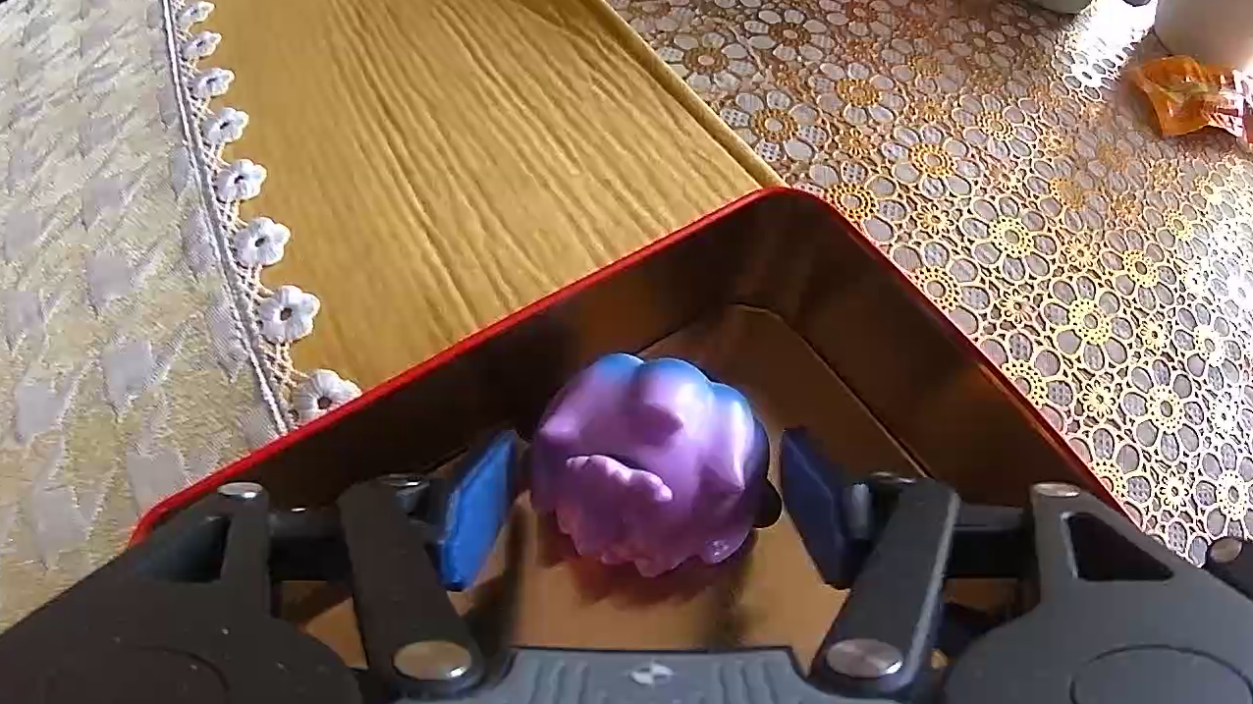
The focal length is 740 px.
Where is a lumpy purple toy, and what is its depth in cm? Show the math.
Position in the image: (648, 457)
Endpoints: (538, 426), (760, 500)
Span in pixels = √((760 - 538)² + (500 - 426)²) = 234 px
Real span ≈ 4.7 cm
Distance = focal length × real span / span in pixels = 740 × 4.7 / 234 = 14.9 cm
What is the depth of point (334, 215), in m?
0.242
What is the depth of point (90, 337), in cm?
20.2
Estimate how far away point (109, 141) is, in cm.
25.6
